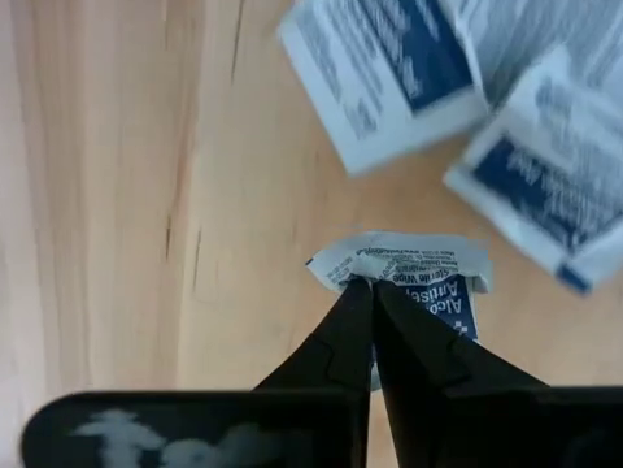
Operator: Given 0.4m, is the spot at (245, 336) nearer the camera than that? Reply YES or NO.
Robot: YES
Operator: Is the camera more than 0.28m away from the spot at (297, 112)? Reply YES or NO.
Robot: NO
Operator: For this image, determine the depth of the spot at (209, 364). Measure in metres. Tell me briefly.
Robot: The spot at (209, 364) sits 0.183m from the camera.
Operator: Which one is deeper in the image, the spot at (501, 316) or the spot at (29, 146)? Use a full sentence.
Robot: Comparing the spot at (501, 316) and the spot at (29, 146), the more distant object is the spot at (29, 146).
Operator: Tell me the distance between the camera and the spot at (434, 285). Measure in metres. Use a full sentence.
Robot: Seen from the camera, the spot at (434, 285) lies at a depth of 0.111m.
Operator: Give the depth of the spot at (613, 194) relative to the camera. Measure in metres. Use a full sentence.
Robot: The distance from the camera to the spot at (613, 194) is 0.098m.
